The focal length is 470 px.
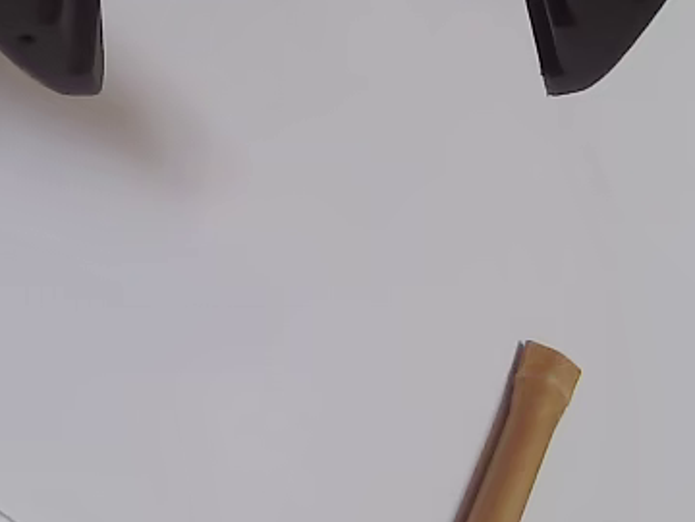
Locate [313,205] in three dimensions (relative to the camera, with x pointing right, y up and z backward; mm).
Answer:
(-14, 22, -193)

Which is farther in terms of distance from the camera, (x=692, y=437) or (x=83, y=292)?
(x=692, y=437)

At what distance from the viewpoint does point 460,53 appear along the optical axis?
0.26 m

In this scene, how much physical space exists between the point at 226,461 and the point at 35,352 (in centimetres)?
7.2

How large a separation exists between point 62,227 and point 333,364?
0.360 ft

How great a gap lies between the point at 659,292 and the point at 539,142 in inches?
4.48

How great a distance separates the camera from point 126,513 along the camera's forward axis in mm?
134

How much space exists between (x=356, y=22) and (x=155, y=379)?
179 mm

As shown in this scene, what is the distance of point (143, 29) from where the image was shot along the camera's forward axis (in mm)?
163

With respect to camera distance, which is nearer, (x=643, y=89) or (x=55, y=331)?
(x=55, y=331)

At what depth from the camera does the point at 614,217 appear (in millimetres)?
305

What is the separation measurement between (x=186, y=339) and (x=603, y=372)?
21.9 cm

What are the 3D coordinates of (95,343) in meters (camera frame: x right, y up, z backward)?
(-0.078, -0.026, -0.136)

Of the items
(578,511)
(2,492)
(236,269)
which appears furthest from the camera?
(578,511)

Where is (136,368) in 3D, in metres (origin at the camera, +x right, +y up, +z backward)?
(-0.067, -0.035, -0.142)

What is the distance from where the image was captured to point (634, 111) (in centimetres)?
33.5

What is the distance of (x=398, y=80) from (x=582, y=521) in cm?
22.0

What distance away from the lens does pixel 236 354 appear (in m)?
0.16

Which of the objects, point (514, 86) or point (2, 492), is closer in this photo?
point (2, 492)

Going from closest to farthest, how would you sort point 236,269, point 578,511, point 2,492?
point 2,492 < point 236,269 < point 578,511

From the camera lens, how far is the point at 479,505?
21.3cm

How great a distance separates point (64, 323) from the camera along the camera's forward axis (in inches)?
5.18

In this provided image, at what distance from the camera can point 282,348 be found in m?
0.17
